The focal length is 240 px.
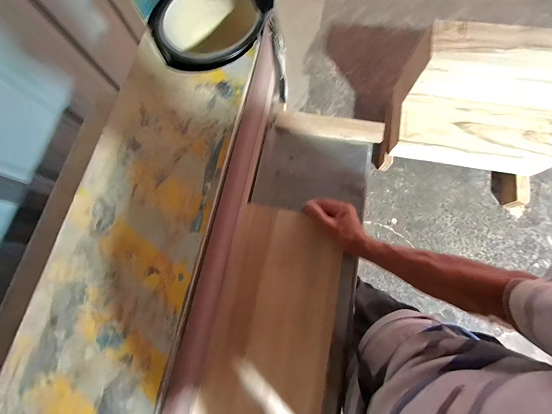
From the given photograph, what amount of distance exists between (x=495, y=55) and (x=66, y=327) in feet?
4.857

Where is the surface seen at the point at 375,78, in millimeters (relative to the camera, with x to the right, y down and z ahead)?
(643, -825, 1534)

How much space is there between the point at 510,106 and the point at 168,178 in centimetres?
147.9

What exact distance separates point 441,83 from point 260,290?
3.825ft

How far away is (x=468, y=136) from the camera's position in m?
1.127

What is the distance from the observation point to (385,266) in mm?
411

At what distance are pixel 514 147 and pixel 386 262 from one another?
1.204 m

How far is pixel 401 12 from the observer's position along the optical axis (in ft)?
5.327

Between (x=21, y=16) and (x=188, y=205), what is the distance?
0.898 meters

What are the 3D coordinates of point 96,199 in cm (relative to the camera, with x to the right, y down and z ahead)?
(-27.6, -1.2, 36.7)

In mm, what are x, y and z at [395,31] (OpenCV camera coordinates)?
(640, -937, 1272)

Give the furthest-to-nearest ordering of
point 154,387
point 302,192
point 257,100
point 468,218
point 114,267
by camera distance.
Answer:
point 468,218, point 302,192, point 257,100, point 114,267, point 154,387

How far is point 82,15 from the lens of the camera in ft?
2.746

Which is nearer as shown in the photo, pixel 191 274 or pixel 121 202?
pixel 191 274

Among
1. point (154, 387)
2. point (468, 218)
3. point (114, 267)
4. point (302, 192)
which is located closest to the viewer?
point (154, 387)

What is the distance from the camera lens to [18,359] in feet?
1.032

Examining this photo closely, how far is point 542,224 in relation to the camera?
1192 mm

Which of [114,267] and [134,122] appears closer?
[114,267]

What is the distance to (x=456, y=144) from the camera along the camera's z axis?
1142 mm

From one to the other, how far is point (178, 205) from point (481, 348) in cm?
44.7

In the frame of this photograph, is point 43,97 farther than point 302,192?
Yes

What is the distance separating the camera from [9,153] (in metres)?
0.721

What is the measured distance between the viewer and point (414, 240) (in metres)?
1.256
